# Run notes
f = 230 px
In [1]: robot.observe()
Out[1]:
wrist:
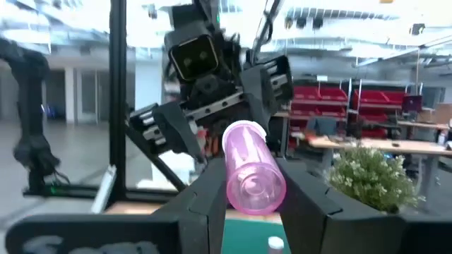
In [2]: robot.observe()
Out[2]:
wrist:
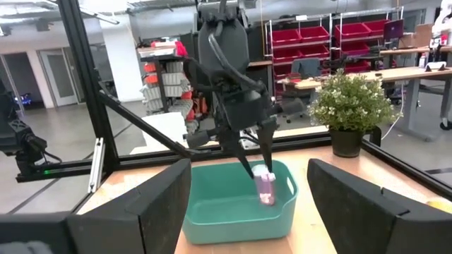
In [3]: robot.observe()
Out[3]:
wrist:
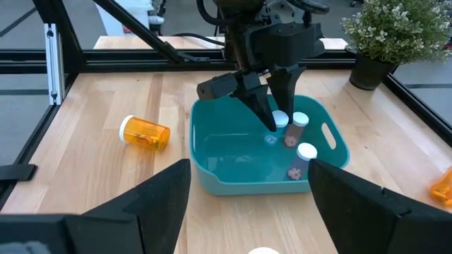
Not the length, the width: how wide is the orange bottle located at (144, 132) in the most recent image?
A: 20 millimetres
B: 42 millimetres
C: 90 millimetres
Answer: B
